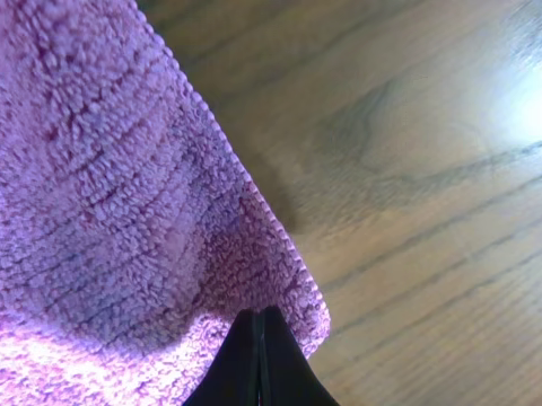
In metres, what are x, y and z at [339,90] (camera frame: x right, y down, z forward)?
(0.019, -0.031, 0.103)

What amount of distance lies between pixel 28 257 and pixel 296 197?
74 mm

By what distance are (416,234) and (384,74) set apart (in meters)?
0.055

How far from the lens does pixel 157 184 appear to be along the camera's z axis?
9.3 cm

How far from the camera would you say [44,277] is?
9.3 cm

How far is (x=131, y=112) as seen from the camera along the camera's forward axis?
0.086 metres

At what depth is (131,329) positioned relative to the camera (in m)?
0.102

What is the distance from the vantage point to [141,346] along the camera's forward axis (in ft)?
0.341

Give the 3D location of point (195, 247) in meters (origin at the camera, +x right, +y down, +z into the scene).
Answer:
(-0.021, 0.012, 0.101)

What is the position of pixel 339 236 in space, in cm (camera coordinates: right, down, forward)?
(2.2, 1.1, 11.9)

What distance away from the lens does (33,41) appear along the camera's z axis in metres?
0.075

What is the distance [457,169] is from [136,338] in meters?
0.114

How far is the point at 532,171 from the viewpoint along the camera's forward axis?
0.443 feet

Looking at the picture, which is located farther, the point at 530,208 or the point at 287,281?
the point at 530,208

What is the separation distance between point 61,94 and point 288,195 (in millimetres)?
64

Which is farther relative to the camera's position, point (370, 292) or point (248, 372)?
point (370, 292)

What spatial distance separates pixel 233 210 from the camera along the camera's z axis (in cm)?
9.9

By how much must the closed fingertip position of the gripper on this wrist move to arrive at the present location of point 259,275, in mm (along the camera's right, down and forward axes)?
(1, -14, 7)

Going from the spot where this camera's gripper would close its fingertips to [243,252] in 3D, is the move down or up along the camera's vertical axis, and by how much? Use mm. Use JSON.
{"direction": "up", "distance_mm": 21}

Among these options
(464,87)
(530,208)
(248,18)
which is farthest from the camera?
(530,208)

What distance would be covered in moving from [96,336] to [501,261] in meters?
0.146

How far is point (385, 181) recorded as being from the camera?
0.117 metres

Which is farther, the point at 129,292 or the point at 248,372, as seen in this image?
the point at 129,292

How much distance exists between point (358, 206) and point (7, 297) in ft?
0.335

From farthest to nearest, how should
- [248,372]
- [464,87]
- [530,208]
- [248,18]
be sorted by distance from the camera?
[530,208]
[464,87]
[248,18]
[248,372]

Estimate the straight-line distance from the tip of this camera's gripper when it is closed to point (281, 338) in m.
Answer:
0.022

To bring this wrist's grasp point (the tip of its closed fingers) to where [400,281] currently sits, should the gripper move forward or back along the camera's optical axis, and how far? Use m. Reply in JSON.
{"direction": "forward", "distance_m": 0.039}
